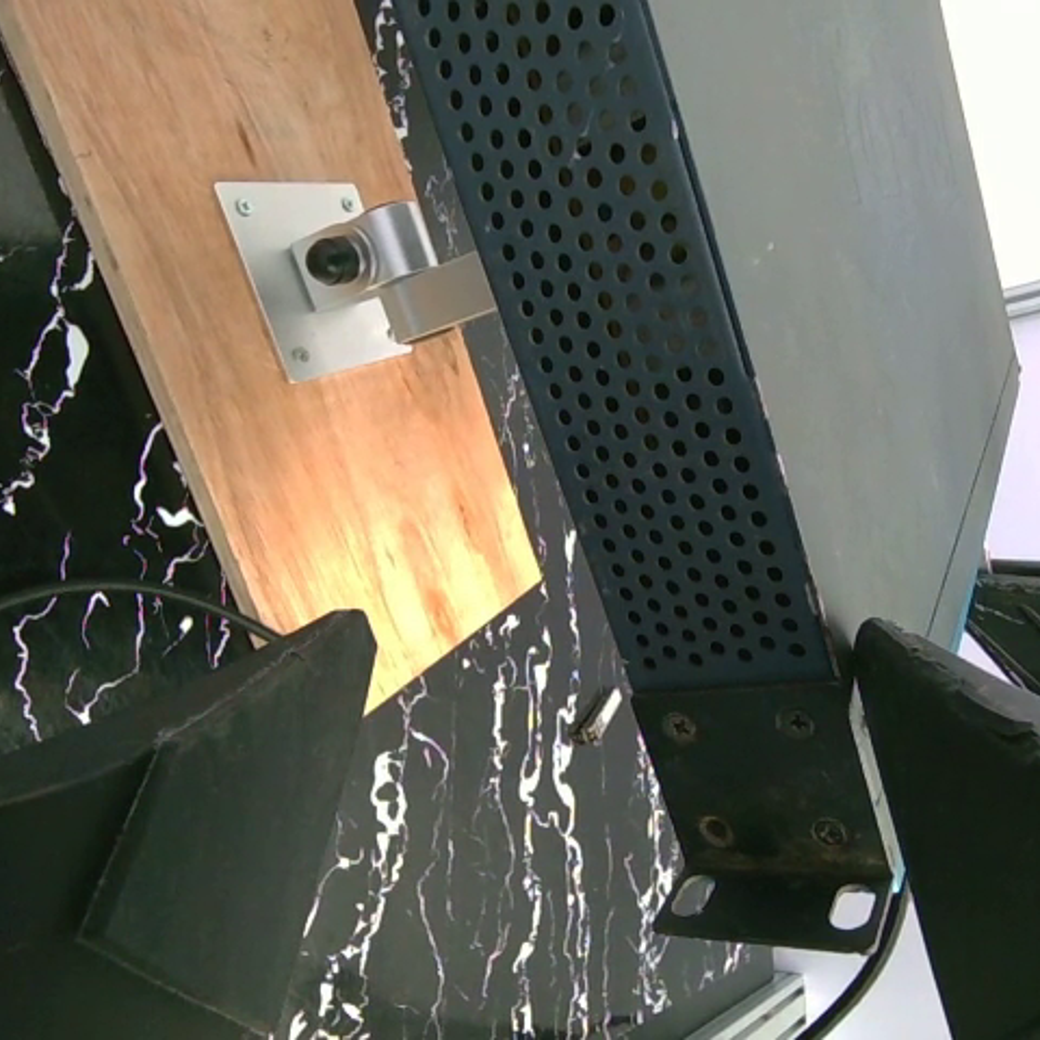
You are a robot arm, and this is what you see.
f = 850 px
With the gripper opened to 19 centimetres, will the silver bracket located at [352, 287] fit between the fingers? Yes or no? Yes.
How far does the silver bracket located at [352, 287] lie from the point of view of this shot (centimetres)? Approximately 42.6 centimetres.
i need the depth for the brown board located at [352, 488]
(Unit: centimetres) Approximately 45.0 centimetres.
